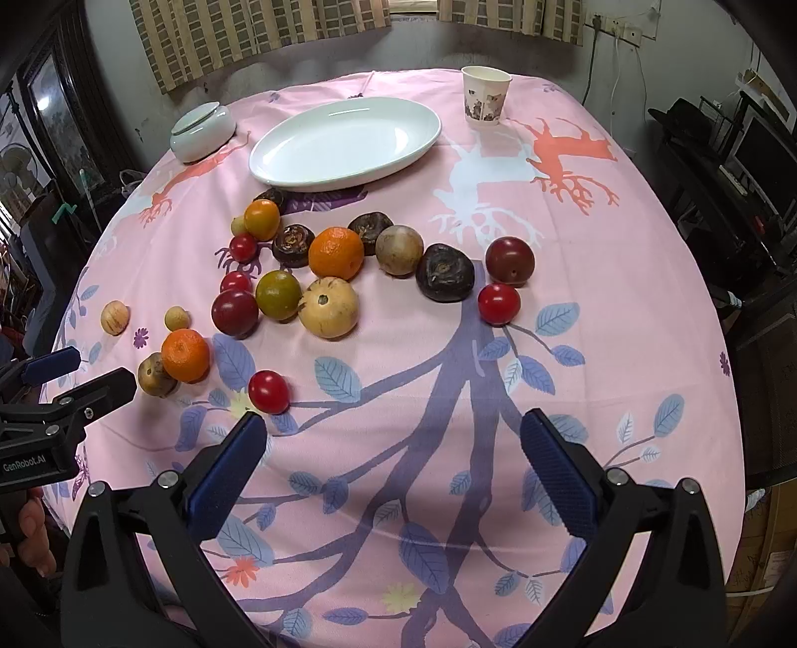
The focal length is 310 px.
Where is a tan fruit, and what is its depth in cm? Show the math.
Pixel: (330, 304)
Edge pixels: (308, 286), (351, 329)
Size in pixels = √((351 − 308)² + (329 − 286)²) = 61 px
Physical size ≈ 4.6 cm
Depth = focal length × physical size ÷ size in pixels = 310 × 4.6 ÷ 61 = 23.4 cm
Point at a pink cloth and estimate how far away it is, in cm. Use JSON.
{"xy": [394, 466], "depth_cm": 18.7}
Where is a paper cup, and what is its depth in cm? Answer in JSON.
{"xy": [485, 84], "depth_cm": 30.5}
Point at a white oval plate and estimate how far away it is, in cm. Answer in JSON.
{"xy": [347, 142], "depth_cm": 37.2}
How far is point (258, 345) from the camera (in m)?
0.240
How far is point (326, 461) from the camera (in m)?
0.191
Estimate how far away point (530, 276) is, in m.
0.230
